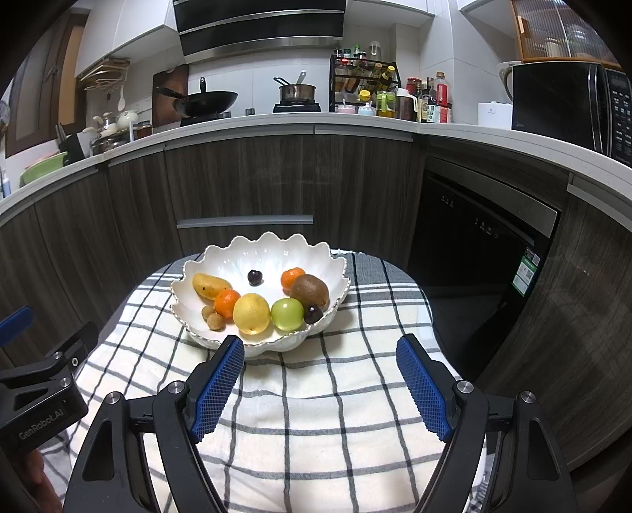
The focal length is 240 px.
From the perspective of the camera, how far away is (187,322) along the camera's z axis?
0.303 m

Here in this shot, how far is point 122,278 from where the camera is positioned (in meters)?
0.944

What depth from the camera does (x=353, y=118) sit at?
0.691m

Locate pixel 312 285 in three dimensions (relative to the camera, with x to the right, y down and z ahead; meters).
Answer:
(-0.011, 0.021, 0.358)

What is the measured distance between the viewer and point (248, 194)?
0.852 metres

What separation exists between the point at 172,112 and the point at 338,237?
1.274m

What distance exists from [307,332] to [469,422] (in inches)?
9.45

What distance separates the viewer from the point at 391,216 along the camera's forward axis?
35.75 inches

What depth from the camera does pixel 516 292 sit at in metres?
0.361

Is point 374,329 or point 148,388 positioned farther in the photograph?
point 374,329

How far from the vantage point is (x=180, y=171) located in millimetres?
777

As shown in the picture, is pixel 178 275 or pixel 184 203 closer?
pixel 178 275

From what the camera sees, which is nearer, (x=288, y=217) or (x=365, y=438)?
(x=365, y=438)

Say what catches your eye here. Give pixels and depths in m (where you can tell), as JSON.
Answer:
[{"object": "checked cloth", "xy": [336, 414], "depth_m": 0.243}, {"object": "dishwasher", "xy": [474, 237], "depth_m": 0.509}, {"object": "microwave", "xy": [569, 103]}, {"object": "white scalloped bowl", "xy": [273, 247], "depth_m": 0.475}]

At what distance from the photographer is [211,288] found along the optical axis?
0.369 m

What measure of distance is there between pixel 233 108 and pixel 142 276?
105.9cm

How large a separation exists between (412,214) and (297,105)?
658 millimetres

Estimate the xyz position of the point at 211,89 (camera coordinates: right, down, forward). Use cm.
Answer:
(-62.8, -105.9, 101.3)
